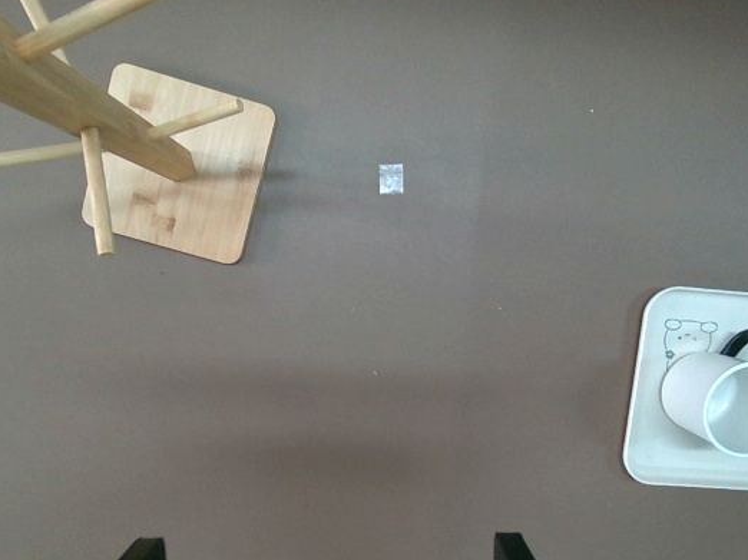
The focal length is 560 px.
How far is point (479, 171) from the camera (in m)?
0.57
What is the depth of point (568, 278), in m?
0.58
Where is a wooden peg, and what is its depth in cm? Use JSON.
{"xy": [88, 135], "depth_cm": 33.0}
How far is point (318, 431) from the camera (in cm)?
59.5
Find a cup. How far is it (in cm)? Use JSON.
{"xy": [734, 403], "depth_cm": 61.2}
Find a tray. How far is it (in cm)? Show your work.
Pixel: (687, 318)
Endpoints: (721, 487), (732, 292)
Size in the image = sqrt((732 - 721)**2 + (487 - 292)**2) = 195 px
Actual size ~ 22.0 cm
Distance = focal length * actual size / size in the image = 560 * 22.0 / 195 = 63.2 cm
